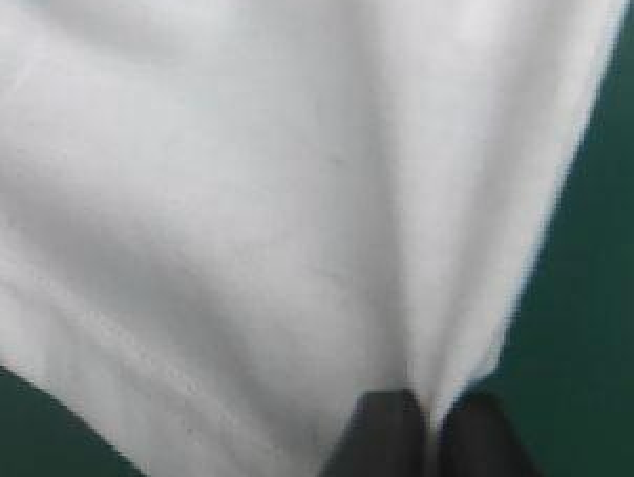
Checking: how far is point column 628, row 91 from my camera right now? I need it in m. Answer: It's about 0.172 meters away.
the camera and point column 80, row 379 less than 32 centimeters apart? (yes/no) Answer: Yes.
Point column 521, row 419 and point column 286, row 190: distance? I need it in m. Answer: Best guess: 0.063 meters.
